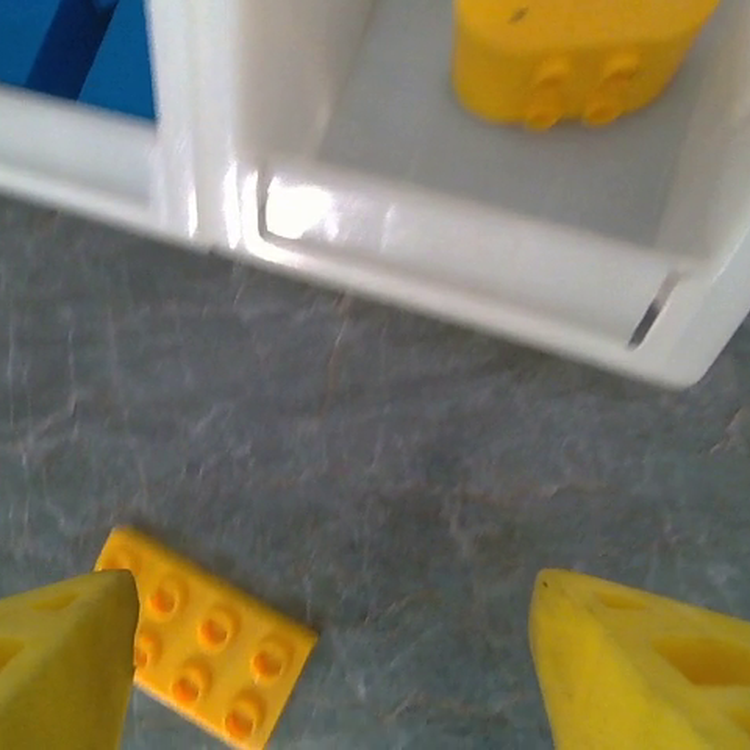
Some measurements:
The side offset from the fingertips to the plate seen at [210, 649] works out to 0.032 m left.
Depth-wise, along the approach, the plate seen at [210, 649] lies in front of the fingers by 0.039 m.
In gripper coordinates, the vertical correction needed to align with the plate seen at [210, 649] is 0.059 m down.
